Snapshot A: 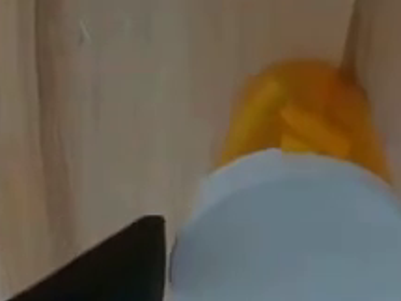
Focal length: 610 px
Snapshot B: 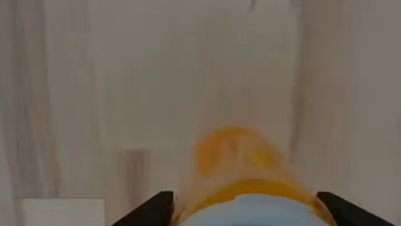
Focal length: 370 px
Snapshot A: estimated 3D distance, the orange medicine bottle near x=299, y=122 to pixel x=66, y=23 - 67 millimetres.
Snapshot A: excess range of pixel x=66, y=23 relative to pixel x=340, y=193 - 67 millimetres.
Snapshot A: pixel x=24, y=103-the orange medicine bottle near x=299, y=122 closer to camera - The orange medicine bottle near x=299, y=122.
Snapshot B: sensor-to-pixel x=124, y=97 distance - 174 millimetres.
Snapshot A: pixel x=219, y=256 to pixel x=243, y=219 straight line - 8 millimetres.
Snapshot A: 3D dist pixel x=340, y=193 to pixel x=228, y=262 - 22 millimetres.
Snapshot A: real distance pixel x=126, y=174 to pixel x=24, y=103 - 34 millimetres.
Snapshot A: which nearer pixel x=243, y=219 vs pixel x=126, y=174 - Pixel x=243, y=219.
